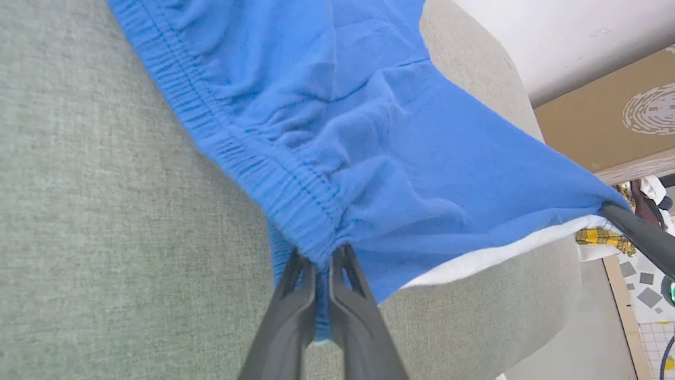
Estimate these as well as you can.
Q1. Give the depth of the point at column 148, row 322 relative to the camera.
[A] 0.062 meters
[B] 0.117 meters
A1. [B] 0.117 meters

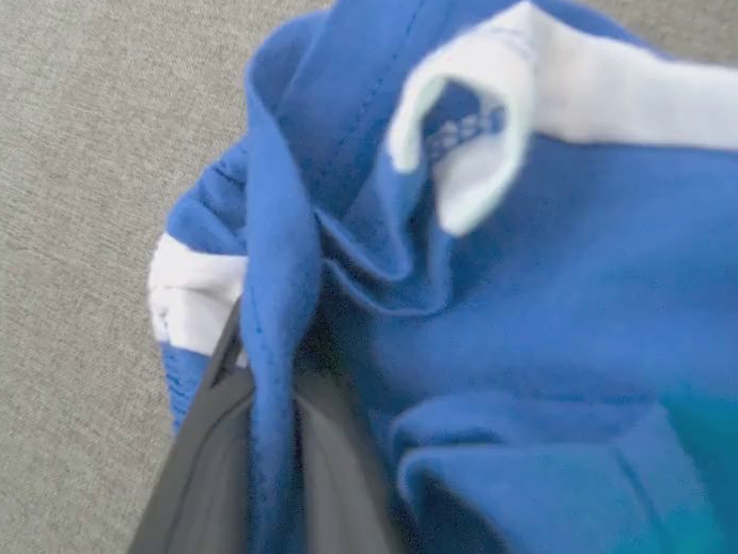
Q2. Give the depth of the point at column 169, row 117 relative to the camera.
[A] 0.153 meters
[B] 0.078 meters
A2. [A] 0.153 meters

